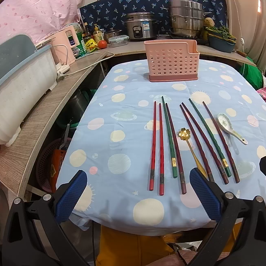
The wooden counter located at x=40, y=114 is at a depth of 12 in.
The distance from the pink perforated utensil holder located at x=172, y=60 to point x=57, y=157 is 21 in.
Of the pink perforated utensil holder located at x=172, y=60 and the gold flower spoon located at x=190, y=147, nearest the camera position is the gold flower spoon.
